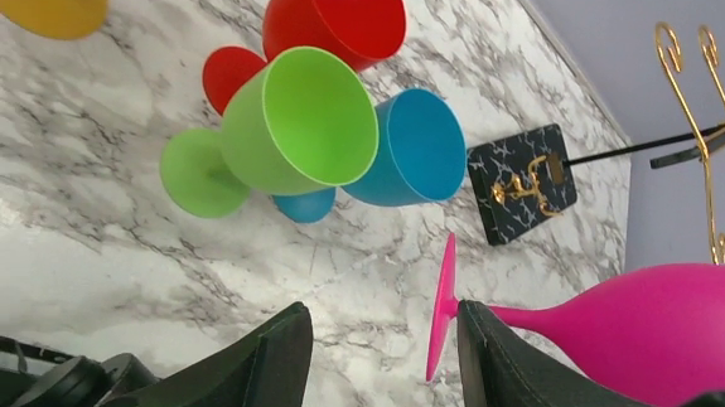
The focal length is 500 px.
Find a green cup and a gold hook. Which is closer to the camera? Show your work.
Green cup: pixel (300, 122), depth ≈ 34.7 cm
Gold hook: pixel (721, 246), depth ≈ 46.6 cm
Depths: 34.7 < 46.6
Answer: green cup
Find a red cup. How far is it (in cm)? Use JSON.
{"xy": [337, 4], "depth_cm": 35.9}
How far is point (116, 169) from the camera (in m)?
0.36
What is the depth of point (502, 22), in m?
0.77
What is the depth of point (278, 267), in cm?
44.6
